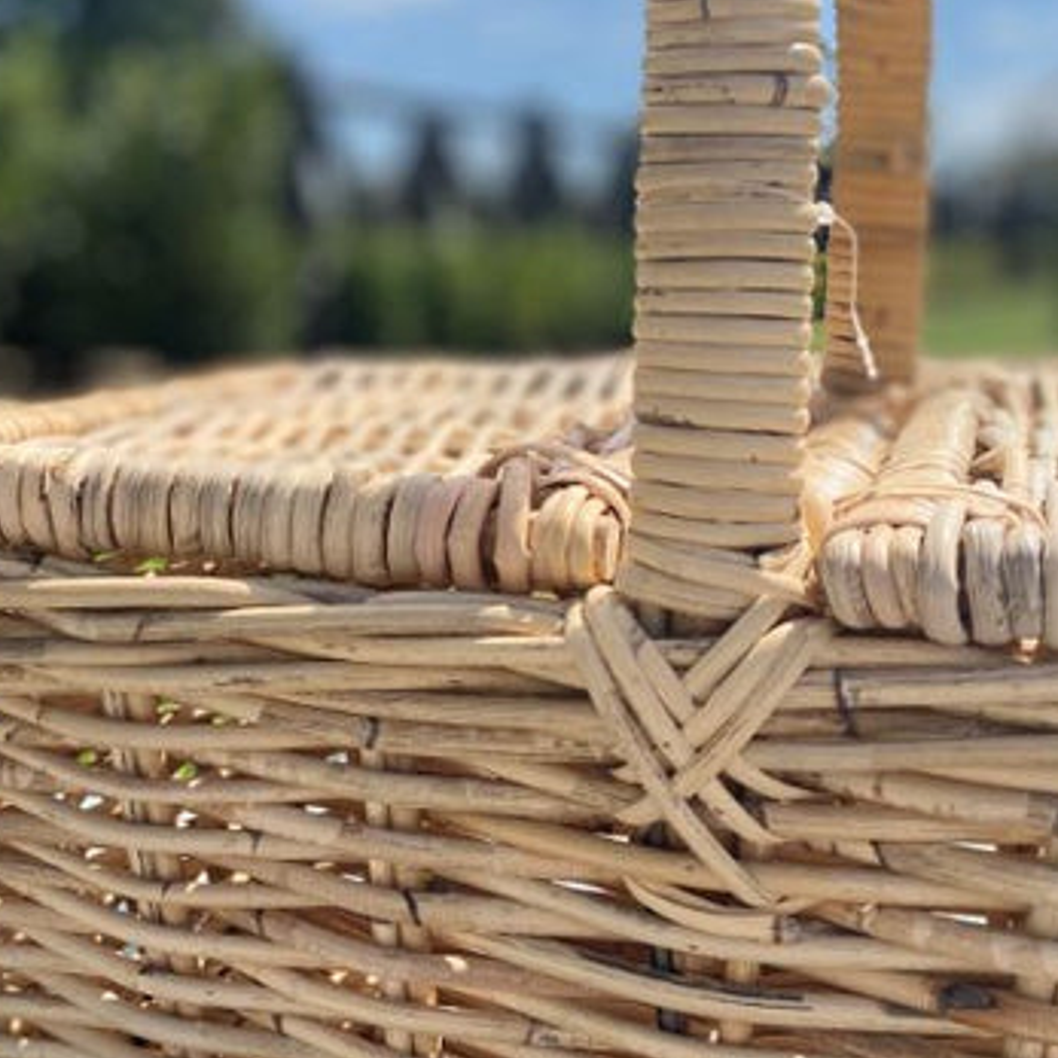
**Camera-to-cross-woven detail at (x=693, y=727) range (centimeters)?**
52.8

**What is the direct line distance between the woven handle wrapping at (x=760, y=160) and the cross-woven detail at (x=693, y=727) (centimeters)?**
11.6

**the woven handle wrapping at (x=760, y=160) further than 20 centimetres from cam**
yep

